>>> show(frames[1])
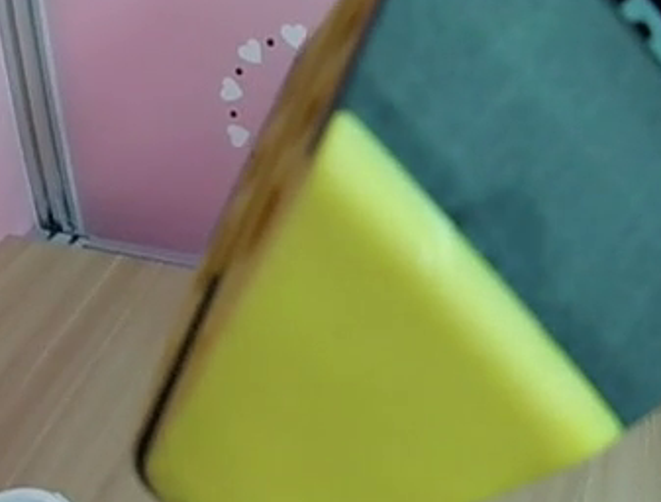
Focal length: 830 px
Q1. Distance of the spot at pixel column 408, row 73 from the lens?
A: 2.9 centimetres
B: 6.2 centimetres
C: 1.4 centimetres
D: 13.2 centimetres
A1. B: 6.2 centimetres

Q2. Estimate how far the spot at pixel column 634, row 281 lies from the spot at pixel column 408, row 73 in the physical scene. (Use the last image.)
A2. 2.6 centimetres

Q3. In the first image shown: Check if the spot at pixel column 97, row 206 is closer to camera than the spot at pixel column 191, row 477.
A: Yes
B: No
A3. B: No

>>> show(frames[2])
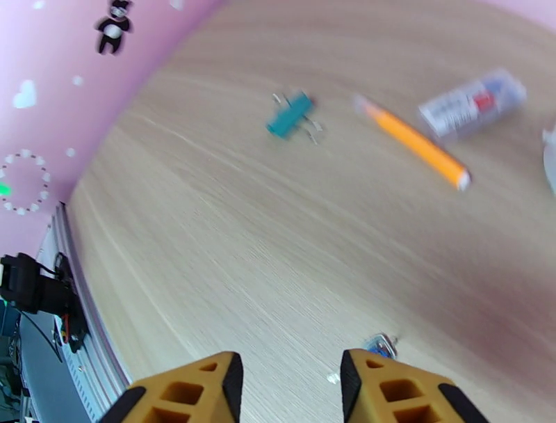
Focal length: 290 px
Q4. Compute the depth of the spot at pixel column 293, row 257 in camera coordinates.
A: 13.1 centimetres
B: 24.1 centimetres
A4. B: 24.1 centimetres

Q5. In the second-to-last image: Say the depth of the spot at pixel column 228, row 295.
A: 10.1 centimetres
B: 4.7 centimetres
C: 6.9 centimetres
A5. C: 6.9 centimetres

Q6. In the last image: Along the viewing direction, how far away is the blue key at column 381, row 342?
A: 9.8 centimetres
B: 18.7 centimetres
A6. B: 18.7 centimetres

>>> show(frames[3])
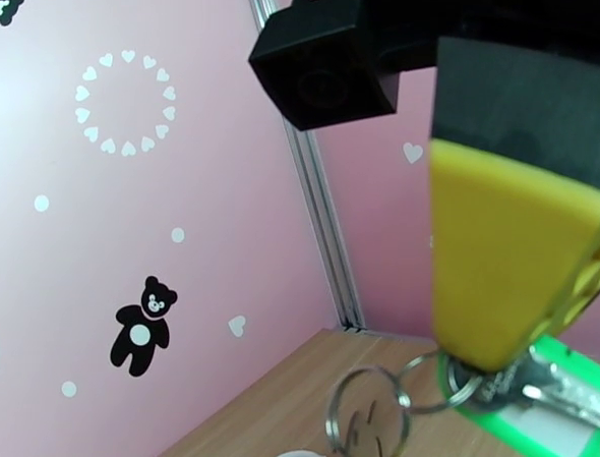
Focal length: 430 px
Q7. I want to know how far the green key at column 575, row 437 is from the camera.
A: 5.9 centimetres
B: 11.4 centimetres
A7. A: 5.9 centimetres

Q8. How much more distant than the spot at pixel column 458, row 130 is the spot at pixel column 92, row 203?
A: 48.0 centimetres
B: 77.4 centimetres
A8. A: 48.0 centimetres

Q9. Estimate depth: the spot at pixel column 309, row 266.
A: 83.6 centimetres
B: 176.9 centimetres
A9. A: 83.6 centimetres

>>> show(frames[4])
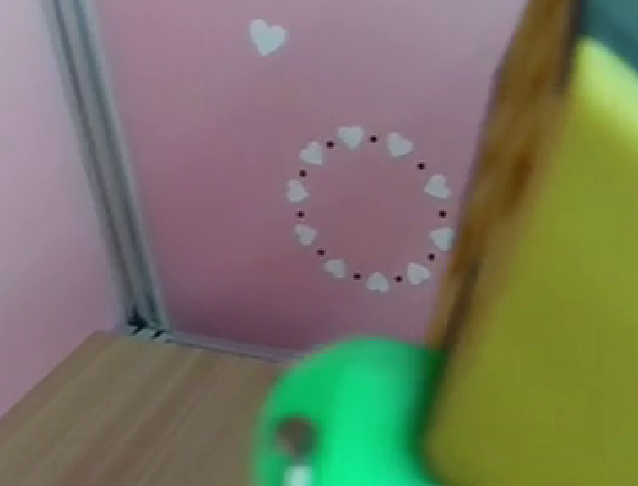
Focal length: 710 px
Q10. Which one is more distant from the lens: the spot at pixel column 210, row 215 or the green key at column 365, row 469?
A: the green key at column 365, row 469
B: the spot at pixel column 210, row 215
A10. B: the spot at pixel column 210, row 215

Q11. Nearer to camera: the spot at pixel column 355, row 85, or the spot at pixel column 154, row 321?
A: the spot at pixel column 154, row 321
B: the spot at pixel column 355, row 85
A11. B: the spot at pixel column 355, row 85

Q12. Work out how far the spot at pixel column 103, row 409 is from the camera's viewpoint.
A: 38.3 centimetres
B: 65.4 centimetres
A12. B: 65.4 centimetres

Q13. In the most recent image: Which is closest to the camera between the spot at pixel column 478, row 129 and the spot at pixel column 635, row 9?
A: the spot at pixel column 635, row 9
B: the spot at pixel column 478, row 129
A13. A: the spot at pixel column 635, row 9

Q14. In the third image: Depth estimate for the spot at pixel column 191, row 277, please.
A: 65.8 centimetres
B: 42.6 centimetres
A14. A: 65.8 centimetres

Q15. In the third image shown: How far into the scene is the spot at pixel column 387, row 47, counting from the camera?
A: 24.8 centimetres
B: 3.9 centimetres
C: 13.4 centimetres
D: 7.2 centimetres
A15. C: 13.4 centimetres

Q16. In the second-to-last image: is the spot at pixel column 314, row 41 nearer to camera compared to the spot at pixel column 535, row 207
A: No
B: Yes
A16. A: No

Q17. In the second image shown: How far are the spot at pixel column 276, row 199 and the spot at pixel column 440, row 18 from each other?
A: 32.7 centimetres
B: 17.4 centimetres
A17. A: 32.7 centimetres

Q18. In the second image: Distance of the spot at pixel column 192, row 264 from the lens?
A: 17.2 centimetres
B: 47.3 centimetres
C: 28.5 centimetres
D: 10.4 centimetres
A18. C: 28.5 centimetres

